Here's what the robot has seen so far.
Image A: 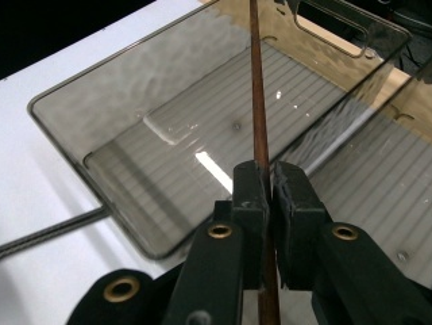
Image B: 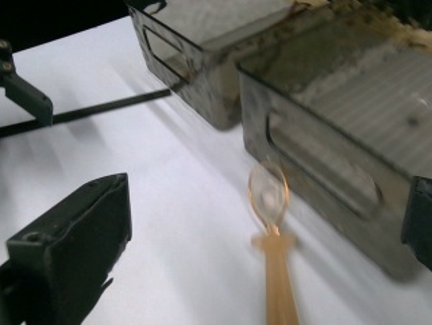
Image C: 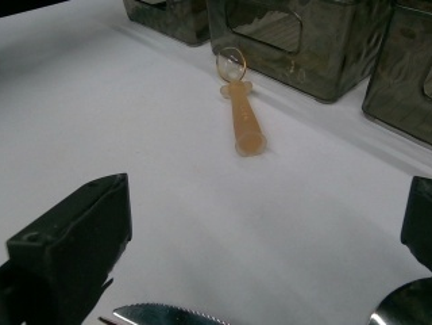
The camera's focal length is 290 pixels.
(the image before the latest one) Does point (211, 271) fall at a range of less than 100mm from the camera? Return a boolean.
False
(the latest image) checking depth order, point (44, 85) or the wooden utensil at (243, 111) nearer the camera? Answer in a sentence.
Between point (44, 85) and the wooden utensil at (243, 111), the one closer to the camera is the wooden utensil at (243, 111).
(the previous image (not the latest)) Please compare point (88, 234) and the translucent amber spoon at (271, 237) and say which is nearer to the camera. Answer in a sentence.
Between point (88, 234) and the translucent amber spoon at (271, 237), the one closer to the camera is point (88, 234).
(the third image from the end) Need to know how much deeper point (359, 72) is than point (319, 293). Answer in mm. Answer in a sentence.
Compared with point (319, 293), point (359, 72) is farther from the lens by 209mm.
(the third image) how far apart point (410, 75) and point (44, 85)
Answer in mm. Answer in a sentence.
From point (410, 75) to point (44, 85) it is 318mm.
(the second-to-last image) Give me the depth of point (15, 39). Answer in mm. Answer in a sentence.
Relative to the camera, point (15, 39) sits at a depth of 439mm.
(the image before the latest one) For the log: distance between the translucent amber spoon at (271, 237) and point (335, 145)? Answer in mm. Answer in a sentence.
Between the translucent amber spoon at (271, 237) and point (335, 145), the distance is 70mm.
